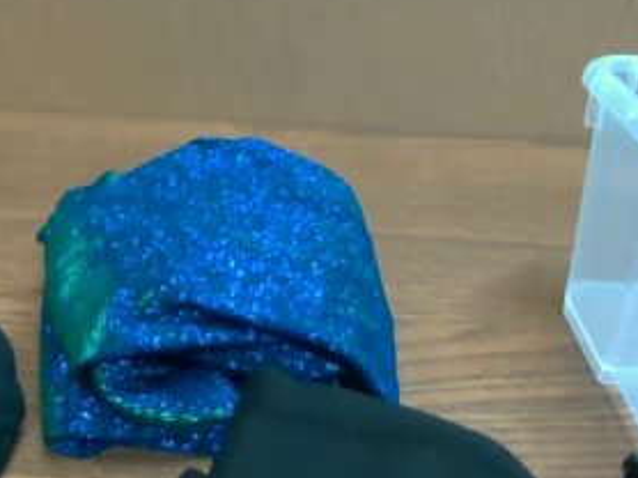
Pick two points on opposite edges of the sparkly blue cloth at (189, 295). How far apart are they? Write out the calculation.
True size ≈ 15.1 cm
Opposite edges: (45, 301), (382, 288)
Size in pixels = √((382 − 45)² + (301 − 288)²) = 337 px
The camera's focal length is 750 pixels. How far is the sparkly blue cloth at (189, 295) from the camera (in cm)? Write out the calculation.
Depth = focal length × true size ÷ size in pixels = 750 × 15.1 ÷ 337 = 33.6 cm
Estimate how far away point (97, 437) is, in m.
0.302
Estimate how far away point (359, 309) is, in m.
0.319
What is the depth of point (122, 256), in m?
0.321
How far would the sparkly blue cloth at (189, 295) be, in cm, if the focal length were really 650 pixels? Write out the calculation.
Depth = focal length × true size ÷ size in pixels = 650 × 15.1 ÷ 337 = 29.1 cm
